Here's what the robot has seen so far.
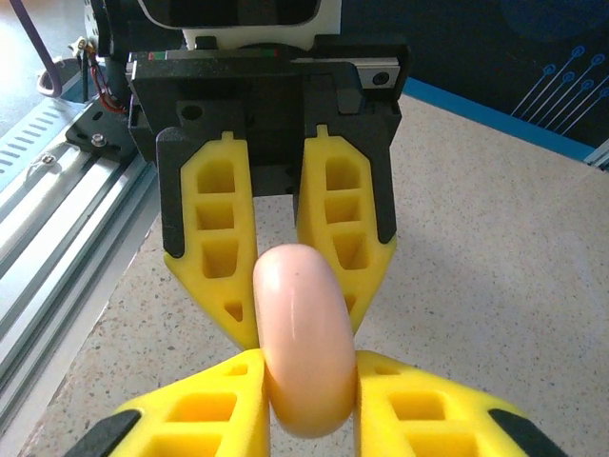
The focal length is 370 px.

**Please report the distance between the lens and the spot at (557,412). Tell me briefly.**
Around 36.2 centimetres.

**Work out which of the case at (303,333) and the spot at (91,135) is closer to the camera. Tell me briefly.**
The case at (303,333), by the look of it.

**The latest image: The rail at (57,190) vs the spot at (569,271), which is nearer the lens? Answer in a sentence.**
It looks like the rail at (57,190) is nearer.

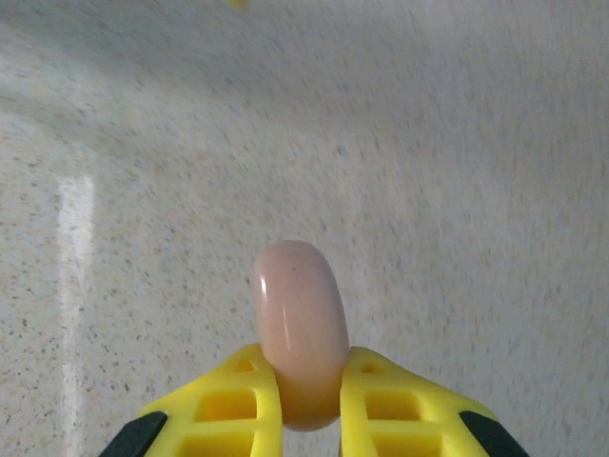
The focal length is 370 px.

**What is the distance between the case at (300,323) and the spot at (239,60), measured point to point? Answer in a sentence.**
The distance is about 31.6 centimetres.

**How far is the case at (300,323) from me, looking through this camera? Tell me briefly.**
Close to 8.0 centimetres.

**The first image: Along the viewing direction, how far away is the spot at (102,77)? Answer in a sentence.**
The depth is 39.8 centimetres.

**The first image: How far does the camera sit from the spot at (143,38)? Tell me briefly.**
Close to 34.7 centimetres.

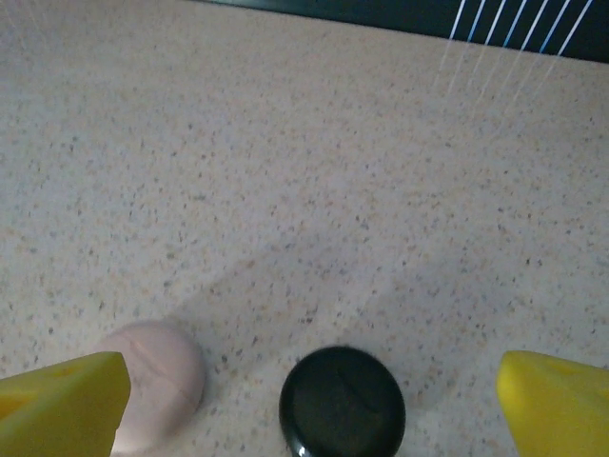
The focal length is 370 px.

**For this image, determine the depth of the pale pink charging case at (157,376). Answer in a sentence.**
I'd say 14.4 centimetres.

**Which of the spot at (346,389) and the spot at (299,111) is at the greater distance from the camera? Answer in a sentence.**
The spot at (299,111), it's more distant.

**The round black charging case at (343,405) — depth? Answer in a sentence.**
Its depth is about 13.8 centimetres.

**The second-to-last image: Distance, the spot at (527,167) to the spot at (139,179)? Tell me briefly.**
Estimated: 34.2 centimetres.

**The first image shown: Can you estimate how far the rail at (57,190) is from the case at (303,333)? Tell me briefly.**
About 36.6 centimetres.

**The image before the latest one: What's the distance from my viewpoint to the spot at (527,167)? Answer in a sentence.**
It's about 34.3 centimetres away.

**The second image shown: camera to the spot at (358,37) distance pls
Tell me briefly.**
Approximately 35.8 centimetres.

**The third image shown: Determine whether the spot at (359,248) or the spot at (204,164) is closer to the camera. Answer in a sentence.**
The spot at (359,248) sits closer.

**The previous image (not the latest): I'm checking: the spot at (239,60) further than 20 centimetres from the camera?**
Yes

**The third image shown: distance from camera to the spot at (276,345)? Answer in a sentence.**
I'd say 17.3 centimetres.

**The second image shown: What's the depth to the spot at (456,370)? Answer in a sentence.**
Its depth is about 28.7 centimetres.

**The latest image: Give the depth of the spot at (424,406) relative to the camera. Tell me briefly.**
Estimated at 15.9 centimetres.

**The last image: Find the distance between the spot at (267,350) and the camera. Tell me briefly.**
About 17.1 centimetres.

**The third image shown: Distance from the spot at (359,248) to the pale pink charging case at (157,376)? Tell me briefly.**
Around 12.0 centimetres, point to point.

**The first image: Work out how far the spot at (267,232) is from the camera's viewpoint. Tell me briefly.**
39.0 centimetres from the camera.

